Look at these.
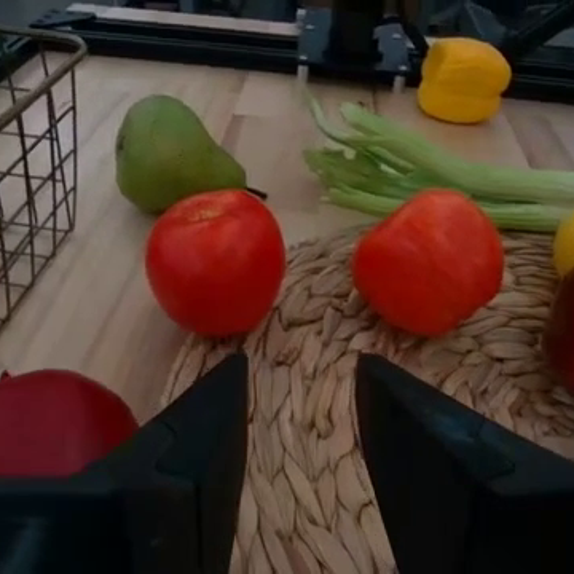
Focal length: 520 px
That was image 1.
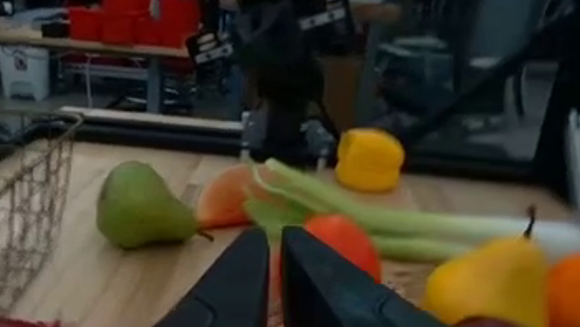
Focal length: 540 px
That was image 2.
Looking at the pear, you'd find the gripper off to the right in this shot.
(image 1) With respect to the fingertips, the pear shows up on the left side of the frame.
